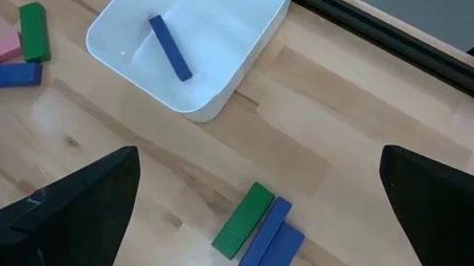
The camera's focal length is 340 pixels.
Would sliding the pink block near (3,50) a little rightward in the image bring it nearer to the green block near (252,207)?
yes

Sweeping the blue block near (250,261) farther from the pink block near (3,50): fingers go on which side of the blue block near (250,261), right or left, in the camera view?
left

